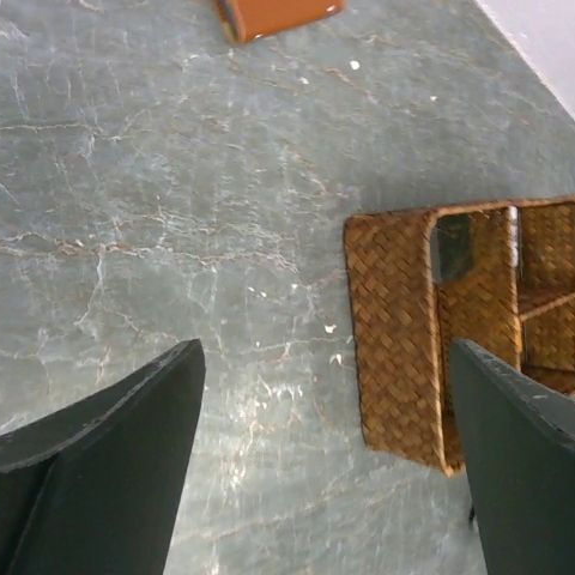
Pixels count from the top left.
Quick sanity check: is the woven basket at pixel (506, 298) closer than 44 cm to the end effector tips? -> yes
